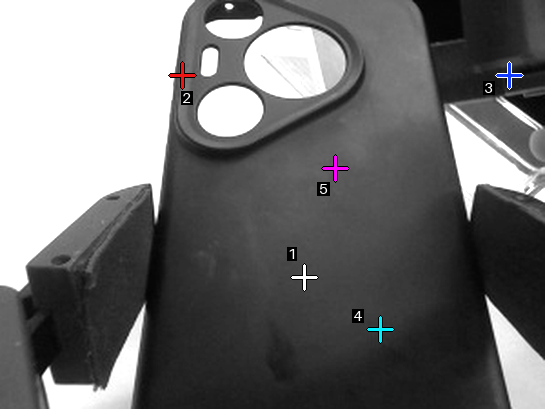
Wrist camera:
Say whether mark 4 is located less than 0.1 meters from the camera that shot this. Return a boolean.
true
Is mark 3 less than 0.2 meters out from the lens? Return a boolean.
true
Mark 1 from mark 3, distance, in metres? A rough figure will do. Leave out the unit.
0.12
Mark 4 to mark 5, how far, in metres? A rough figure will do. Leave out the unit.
0.04
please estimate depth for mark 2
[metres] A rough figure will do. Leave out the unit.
0.10
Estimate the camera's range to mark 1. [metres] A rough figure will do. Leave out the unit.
0.09
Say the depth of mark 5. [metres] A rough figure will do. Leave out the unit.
0.10
